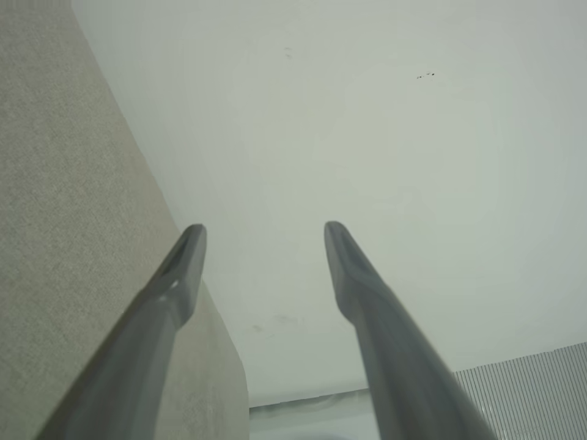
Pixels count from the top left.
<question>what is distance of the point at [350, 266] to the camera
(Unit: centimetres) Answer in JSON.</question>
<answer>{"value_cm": 8.6}</answer>
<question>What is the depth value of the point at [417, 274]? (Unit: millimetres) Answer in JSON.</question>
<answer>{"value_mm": 844}</answer>
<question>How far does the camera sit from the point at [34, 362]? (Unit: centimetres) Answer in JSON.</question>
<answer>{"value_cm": 17.3}</answer>
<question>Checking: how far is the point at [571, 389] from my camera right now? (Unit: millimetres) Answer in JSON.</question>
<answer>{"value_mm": 1023}</answer>
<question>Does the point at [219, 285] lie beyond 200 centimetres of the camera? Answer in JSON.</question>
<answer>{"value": false}</answer>
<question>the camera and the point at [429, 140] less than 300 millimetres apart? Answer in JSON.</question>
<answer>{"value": false}</answer>
